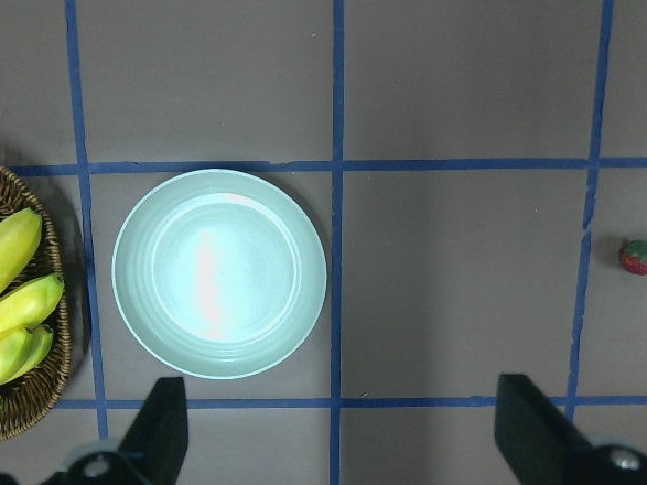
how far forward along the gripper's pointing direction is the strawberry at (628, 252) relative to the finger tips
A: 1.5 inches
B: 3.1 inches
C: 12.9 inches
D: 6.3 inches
C
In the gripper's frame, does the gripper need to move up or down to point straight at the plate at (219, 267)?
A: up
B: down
B
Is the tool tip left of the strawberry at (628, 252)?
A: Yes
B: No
A
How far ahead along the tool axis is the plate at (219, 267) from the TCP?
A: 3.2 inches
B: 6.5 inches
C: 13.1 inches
C
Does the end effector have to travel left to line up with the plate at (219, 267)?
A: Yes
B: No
A
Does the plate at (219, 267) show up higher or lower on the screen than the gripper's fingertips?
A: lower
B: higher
B
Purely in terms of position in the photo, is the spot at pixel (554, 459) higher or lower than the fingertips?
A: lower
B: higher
A
